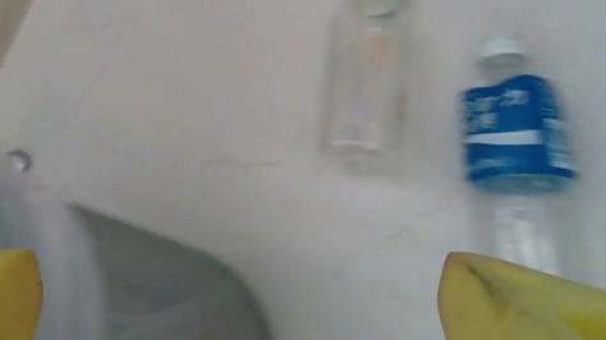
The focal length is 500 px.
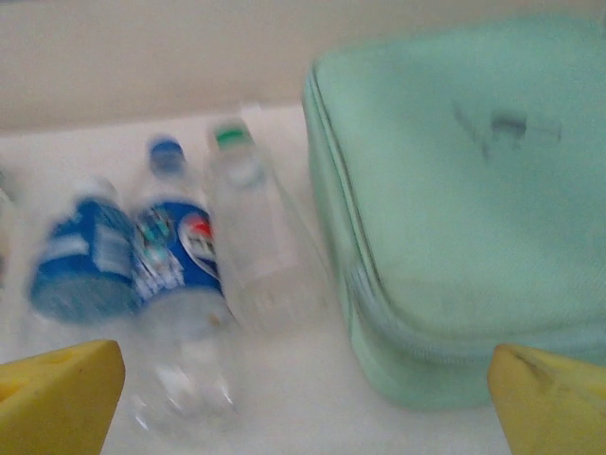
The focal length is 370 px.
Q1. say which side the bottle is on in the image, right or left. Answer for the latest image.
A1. left

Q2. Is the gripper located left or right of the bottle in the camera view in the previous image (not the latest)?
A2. left

